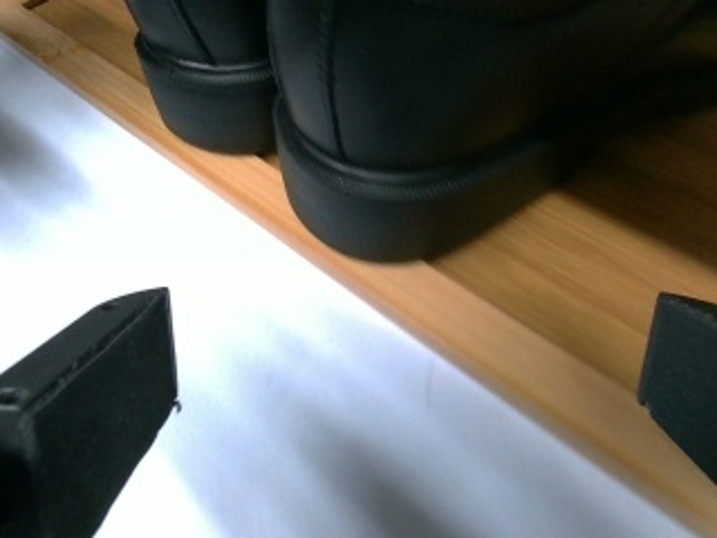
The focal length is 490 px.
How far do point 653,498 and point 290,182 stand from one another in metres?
0.134

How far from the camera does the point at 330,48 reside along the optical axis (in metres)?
0.108

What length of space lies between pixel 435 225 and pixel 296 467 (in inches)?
3.19

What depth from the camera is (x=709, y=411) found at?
76 mm

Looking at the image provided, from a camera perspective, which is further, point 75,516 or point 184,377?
point 184,377

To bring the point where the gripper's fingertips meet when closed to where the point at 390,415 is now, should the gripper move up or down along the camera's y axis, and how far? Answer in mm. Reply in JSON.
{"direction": "down", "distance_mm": 37}

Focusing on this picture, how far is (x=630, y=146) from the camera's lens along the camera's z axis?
0.181 m

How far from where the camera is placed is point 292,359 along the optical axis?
0.154 meters

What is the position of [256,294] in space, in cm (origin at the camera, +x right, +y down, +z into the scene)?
(-3.5, 0.9, 16.7)

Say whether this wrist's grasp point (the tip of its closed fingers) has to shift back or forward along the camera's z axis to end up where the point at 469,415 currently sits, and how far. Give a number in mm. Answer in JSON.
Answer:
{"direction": "forward", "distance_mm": 28}

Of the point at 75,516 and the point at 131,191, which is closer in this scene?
the point at 75,516

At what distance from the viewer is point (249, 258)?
0.574 feet

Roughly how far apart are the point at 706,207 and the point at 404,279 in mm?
107

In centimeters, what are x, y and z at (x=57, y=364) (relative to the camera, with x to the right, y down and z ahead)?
(-4.0, 1.3, 6.4)

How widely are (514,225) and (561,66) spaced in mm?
56

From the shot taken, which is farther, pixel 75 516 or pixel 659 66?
pixel 659 66

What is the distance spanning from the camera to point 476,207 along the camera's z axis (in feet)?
0.494

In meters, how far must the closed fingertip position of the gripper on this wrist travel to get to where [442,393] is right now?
0.047

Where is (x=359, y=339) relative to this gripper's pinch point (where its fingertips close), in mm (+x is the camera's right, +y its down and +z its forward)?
(-8, 16, 43)

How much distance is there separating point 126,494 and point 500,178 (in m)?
0.142

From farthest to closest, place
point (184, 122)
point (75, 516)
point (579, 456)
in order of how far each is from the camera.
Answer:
point (184, 122)
point (579, 456)
point (75, 516)

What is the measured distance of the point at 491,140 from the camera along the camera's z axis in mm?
137

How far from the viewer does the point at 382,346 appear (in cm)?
15.4

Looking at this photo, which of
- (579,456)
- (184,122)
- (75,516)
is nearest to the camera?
(75,516)

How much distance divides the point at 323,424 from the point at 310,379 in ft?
0.047

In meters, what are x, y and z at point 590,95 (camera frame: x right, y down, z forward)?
(0.072, -0.054, 0.151)

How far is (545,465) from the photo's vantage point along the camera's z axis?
0.132 metres
